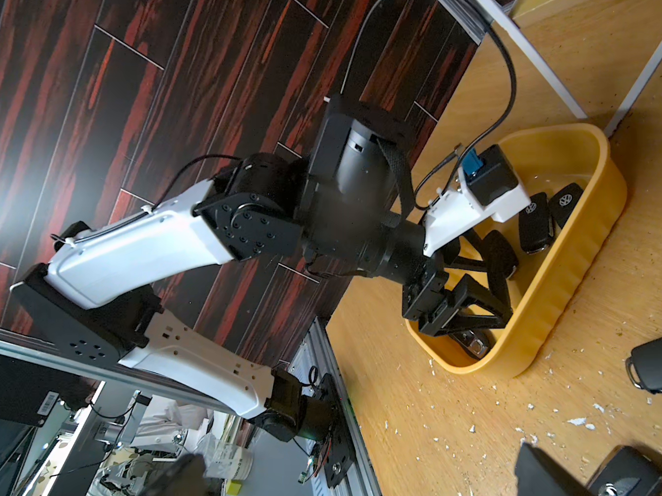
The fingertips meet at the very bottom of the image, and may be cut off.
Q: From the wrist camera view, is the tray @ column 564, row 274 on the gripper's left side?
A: No
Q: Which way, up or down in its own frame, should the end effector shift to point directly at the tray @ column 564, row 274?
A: Down
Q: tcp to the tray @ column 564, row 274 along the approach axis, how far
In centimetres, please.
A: 19.8 centimetres
